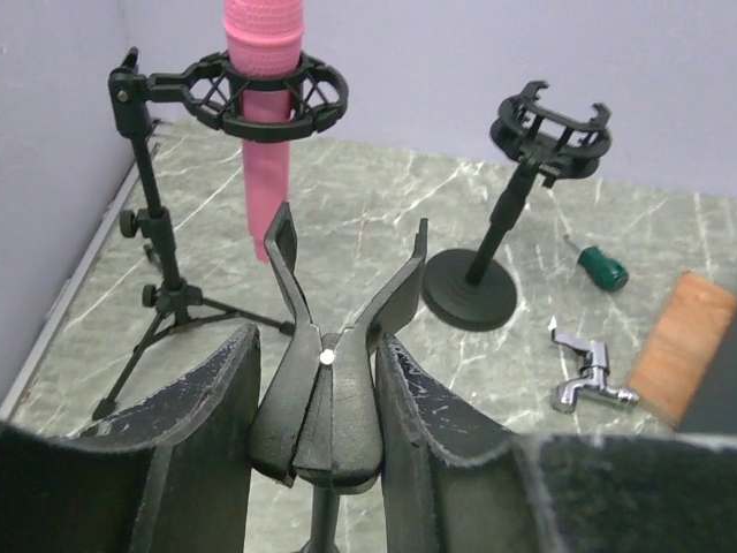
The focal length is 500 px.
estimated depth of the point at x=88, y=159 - 56.3cm
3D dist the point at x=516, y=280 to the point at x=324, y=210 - 24.7cm
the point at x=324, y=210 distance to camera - 62.3cm
